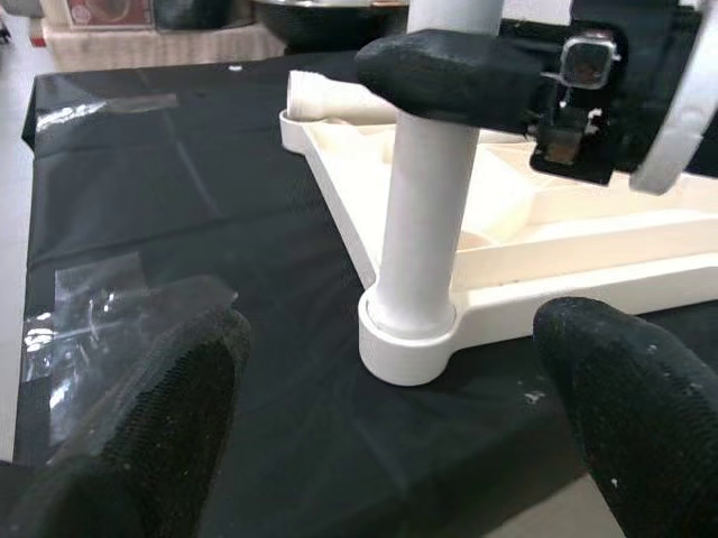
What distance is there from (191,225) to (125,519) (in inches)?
13.36

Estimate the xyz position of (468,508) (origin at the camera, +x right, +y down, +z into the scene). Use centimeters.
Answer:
(5.2, 12.2, 22.6)

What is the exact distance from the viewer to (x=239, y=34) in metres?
1.045

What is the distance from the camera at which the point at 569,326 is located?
0.289ft

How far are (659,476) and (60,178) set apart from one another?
494mm

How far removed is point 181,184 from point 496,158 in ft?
0.956

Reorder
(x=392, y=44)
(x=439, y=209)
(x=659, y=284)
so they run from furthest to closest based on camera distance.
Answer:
(x=659, y=284)
(x=439, y=209)
(x=392, y=44)

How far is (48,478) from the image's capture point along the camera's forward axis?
0.053 metres

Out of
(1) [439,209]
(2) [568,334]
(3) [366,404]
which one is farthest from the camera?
(3) [366,404]

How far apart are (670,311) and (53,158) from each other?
1.819 feet

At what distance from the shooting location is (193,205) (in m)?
0.396

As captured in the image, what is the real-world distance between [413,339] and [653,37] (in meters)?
0.158

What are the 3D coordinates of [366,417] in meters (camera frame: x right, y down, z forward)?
(0.002, 0.079, 0.235)

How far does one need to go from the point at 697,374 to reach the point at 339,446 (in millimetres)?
183

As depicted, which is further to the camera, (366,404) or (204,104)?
(204,104)

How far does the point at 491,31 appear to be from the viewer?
165 mm

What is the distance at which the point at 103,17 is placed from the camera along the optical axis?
3.093ft

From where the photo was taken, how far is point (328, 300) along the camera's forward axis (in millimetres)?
308

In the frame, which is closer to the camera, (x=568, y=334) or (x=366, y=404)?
(x=568, y=334)

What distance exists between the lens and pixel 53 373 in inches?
9.70

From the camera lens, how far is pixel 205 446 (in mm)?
74

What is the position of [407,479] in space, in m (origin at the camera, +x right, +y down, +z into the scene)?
(0.021, 0.100, 0.211)

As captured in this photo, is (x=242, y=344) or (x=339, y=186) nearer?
(x=242, y=344)
